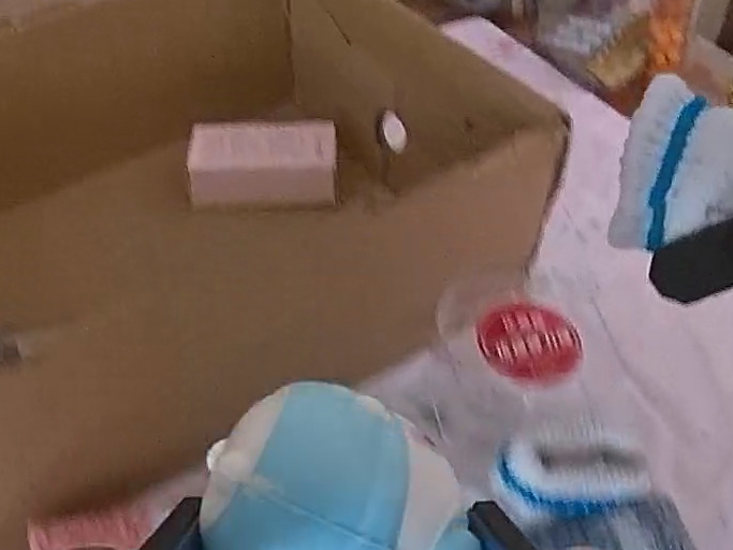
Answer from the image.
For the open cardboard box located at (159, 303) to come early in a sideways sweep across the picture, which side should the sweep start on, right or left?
left
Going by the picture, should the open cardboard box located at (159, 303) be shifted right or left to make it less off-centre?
right
